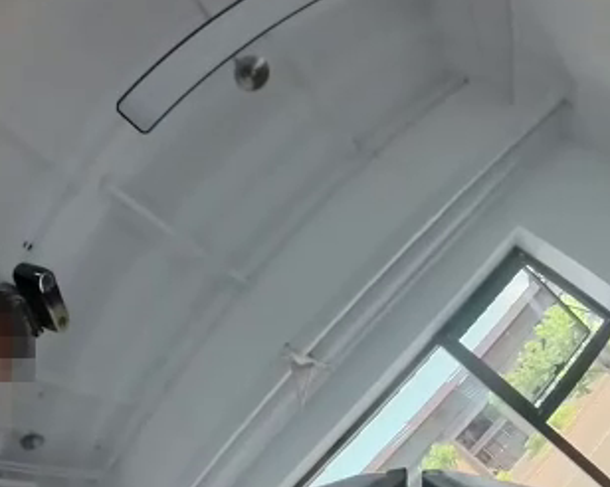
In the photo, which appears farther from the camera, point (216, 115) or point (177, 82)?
point (216, 115)

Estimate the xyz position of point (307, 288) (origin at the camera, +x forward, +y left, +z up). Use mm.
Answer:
(1946, -13, -281)

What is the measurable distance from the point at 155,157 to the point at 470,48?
2337 mm

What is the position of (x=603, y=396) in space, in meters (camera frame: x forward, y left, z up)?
(1.036, -1.753, -0.850)

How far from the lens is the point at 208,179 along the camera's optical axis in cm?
202.4

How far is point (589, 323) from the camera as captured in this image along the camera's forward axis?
4.560 feet

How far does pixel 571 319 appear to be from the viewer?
148.1 centimetres

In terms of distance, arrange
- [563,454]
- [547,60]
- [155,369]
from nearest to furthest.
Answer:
[563,454] < [547,60] < [155,369]

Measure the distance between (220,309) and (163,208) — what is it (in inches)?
31.90

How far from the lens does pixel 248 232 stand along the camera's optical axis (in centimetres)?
227.3

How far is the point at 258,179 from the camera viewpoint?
216.9 centimetres

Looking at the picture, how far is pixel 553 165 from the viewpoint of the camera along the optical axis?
5.424 feet

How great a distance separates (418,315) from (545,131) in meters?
1.55

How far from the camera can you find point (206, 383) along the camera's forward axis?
199.3 cm

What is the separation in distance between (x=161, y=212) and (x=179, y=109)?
23.94 inches

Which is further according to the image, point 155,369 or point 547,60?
point 155,369

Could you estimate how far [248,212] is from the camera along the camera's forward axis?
2.22m

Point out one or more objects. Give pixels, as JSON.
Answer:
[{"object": "window", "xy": [561, 369]}]
